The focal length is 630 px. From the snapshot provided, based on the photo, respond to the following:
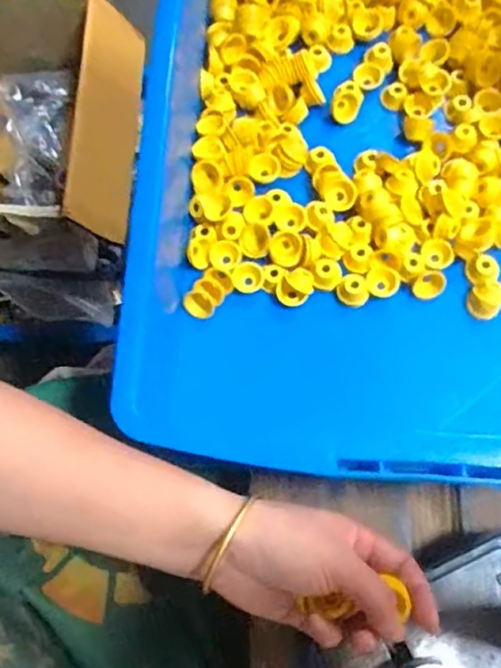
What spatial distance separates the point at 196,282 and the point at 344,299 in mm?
113

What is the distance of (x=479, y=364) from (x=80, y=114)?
594 millimetres

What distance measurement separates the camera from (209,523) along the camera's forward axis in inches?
12.55

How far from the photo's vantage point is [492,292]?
47.0 centimetres

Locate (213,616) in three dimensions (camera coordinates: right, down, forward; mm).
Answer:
(-24, 185, 391)

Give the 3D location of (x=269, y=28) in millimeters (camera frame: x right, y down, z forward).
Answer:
(16, -246, 554)

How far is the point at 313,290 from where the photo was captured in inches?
19.15

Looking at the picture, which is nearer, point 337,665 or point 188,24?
point 337,665

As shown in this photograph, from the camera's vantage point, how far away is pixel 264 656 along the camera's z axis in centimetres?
39.3

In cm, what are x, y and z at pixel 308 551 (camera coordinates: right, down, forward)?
(3.0, 11.3, 31.5)

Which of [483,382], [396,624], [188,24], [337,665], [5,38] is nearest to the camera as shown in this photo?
[396,624]

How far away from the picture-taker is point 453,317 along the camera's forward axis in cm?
48.4

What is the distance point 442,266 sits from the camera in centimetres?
49.0

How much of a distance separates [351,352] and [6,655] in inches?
12.14

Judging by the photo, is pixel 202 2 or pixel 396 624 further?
pixel 202 2

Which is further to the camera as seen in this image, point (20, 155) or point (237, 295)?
point (20, 155)

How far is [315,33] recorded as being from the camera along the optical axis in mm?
555

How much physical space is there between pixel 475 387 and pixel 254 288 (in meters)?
0.181

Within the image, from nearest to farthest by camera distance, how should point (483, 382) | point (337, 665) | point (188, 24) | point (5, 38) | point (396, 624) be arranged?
point (396, 624) < point (337, 665) < point (483, 382) < point (188, 24) < point (5, 38)

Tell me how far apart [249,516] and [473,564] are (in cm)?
16.4

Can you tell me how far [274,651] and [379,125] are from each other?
0.418m

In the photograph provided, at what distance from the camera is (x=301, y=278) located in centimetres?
48.7

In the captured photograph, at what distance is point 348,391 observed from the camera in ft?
1.580
